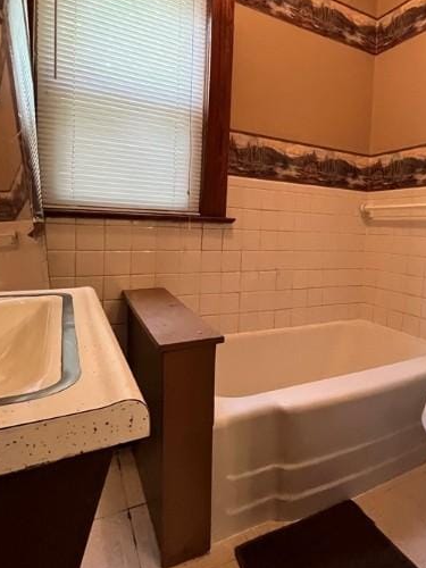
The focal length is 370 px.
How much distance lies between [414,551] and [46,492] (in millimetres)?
1318

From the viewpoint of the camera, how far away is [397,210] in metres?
2.04

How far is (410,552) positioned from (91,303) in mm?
1298

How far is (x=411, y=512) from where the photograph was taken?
4.64 ft

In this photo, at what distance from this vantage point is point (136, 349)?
163 centimetres

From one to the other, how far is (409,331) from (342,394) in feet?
3.11

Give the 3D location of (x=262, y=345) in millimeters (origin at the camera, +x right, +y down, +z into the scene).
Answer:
(292, 331, 2101)

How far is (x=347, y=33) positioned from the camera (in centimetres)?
200

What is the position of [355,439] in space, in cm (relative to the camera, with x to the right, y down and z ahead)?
(56, 59, 145)

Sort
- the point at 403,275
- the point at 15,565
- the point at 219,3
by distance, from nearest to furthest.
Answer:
the point at 15,565 → the point at 219,3 → the point at 403,275

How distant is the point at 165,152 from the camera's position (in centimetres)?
182

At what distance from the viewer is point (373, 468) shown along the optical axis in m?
1.53

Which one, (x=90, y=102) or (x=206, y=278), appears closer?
(x=90, y=102)

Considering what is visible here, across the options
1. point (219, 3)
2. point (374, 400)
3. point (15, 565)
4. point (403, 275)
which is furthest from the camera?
point (403, 275)

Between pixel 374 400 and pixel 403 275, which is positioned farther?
pixel 403 275

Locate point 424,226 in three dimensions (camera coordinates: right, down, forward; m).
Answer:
(1.18, -0.32, 1.91)

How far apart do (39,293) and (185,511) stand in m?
0.79

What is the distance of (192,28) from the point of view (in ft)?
5.72

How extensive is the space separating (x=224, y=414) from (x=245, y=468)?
0.74 ft

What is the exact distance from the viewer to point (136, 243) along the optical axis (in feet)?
5.95

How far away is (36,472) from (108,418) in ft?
0.32

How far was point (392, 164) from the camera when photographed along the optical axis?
2060mm

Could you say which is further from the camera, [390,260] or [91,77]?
[390,260]
